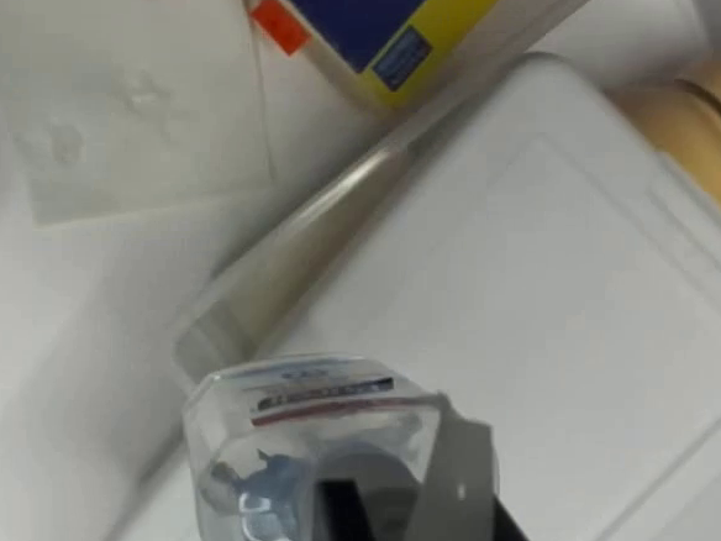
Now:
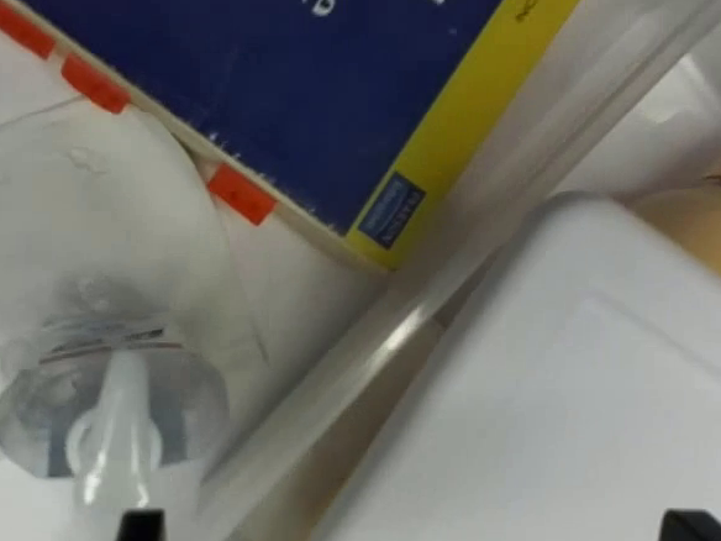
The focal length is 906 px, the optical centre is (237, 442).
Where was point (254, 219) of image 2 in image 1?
[288, 49]
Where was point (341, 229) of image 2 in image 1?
[358, 67]
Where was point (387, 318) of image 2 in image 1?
[377, 148]
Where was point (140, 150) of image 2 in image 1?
out of view
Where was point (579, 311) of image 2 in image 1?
[531, 150]
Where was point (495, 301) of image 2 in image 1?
[467, 131]
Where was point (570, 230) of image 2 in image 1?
[533, 81]
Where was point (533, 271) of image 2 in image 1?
[501, 110]
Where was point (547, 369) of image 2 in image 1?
[498, 194]
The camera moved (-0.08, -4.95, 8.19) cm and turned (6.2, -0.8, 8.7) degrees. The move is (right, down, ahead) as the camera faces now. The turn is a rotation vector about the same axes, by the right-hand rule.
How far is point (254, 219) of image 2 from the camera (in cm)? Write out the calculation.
In image 1: (288, 49)
Lens distortion: small
Without the rotation = (288, 49) rotated by (-6.2, 0.8, -8.7) degrees = (248, 156)
Shift in y = 156 - 219 = -63 px
Pixels from centre = 156 - 442 = -286 px
Depth = (focal length * move down - pixels from centre * move ahead) / shift = (906 * (-4.95) - (-286) * 8.19) / (-63) = (-4484.7 - (-2342.34)) / (-63) = -2142.36 / (-63) = 34.0 cm
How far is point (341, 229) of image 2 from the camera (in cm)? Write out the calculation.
In image 1: (358, 67)
Lens distortion: small
Without the rotation = (358, 67) rotated by (-6.2, 0.8, -8.7) degrees = (317, 162)
Shift in y = 162 - 229 = -67 px
Pixels from centre = 162 - 442 = -280 px
Depth = (focal length * move down - pixels from centre * move ahead) / shift = (906 * (-4.95) - (-280) * 8.19) / (-67) = (-4484.7 - (-2293.2)) / (-67) = -2191.5 / (-67) = 32.7 cm
